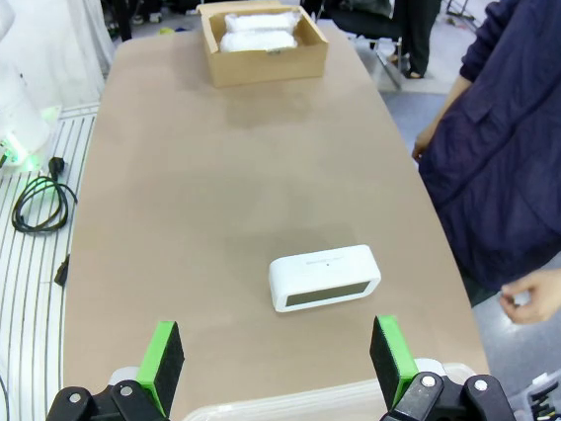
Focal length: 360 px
From where the picture was taken, point (63, 34) is about 143.7 centimetres away.
From where the picture was taken, point (386, 246) is about 53.5 centimetres away.
From where the picture was taken, point (452, 24) is about 306.5 centimetres away.
From where the picture was taken, point (136, 157) is about 59.8 centimetres away.
From where the picture was taken, point (101, 309) is about 44.5 centimetres away.
From where the picture was taken, point (473, 155) is about 58.9 centimetres away.
